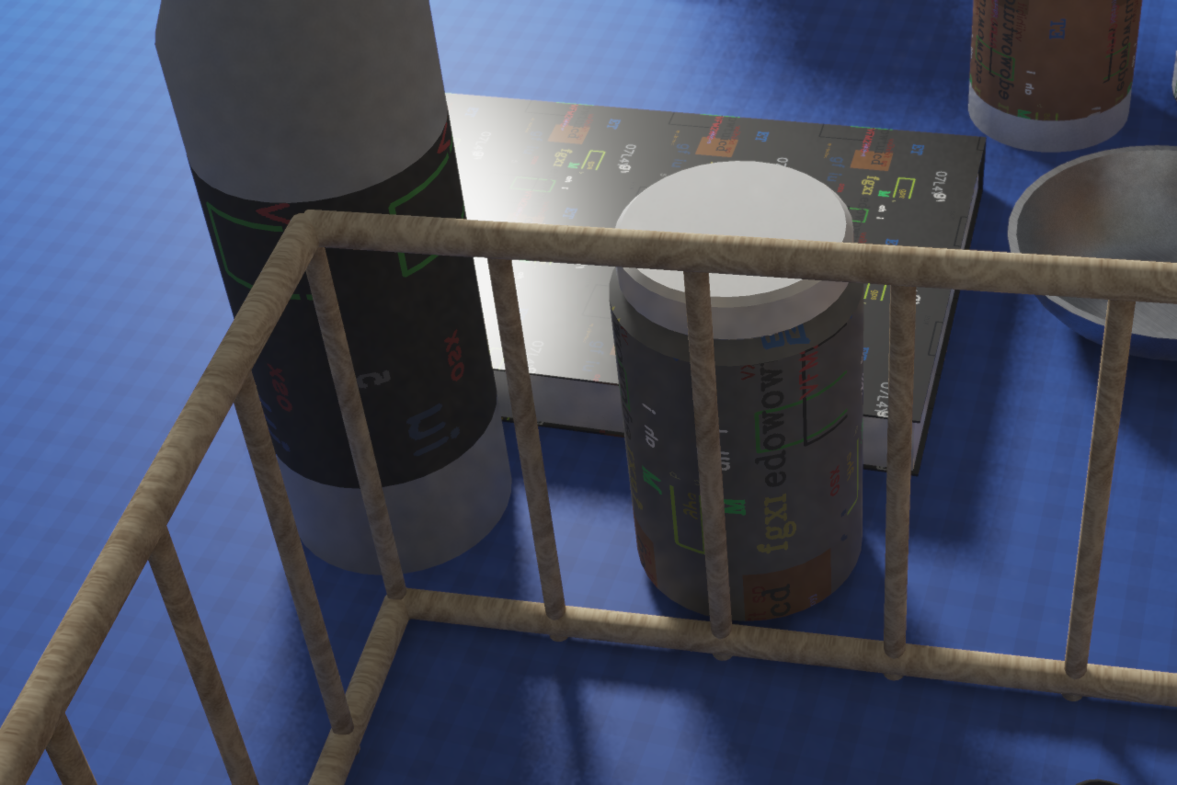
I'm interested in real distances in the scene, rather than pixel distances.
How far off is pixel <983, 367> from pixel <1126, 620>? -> 12.2 centimetres.
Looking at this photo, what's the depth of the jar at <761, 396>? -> 49.9 centimetres.
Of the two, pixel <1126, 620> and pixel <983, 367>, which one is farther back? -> Pixel <983, 367>.
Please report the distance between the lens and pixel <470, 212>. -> 70.1 centimetres.
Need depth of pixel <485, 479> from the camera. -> 59.5 centimetres.
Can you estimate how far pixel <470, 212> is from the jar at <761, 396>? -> 23.3 centimetres.
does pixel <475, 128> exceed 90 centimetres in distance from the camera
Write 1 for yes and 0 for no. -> 0
